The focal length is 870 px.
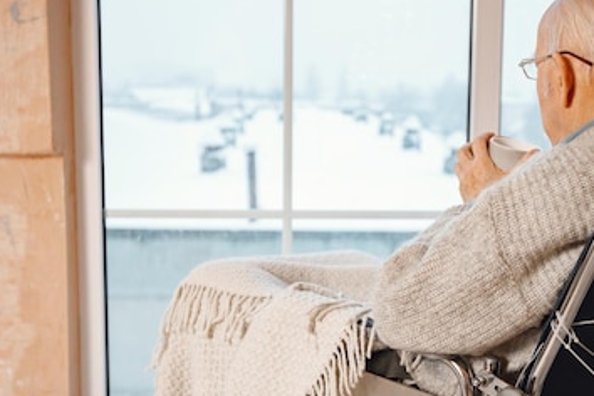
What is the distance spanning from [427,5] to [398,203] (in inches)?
20.1

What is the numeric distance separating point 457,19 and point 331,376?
1225 mm

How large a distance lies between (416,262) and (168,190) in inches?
44.8

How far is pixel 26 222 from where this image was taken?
2.08 meters

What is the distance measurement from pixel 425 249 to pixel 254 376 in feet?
1.14

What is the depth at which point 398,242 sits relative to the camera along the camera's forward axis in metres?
2.29

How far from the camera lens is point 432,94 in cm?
223

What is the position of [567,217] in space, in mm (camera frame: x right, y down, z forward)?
(351, 25, 1108)

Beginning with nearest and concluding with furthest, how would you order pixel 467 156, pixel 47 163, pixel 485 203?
pixel 485 203 < pixel 467 156 < pixel 47 163

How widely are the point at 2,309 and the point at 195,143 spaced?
605mm

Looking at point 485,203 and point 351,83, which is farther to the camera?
point 351,83

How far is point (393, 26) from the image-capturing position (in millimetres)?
2209

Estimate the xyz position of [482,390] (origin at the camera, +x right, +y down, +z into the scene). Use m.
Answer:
(0.26, 0.27, 1.18)

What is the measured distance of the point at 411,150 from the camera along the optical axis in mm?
2260

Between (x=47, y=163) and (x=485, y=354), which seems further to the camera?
(x=47, y=163)

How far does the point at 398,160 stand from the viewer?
226cm

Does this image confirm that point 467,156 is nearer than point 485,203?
No

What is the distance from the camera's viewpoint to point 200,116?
2233 mm

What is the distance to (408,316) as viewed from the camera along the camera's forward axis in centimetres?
120

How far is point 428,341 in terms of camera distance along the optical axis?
1197 millimetres

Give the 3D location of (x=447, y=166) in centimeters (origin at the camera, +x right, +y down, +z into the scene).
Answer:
(39, -8, 227)

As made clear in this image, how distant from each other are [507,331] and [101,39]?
1.40 m

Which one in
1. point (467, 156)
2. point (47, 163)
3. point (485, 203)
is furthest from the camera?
point (47, 163)
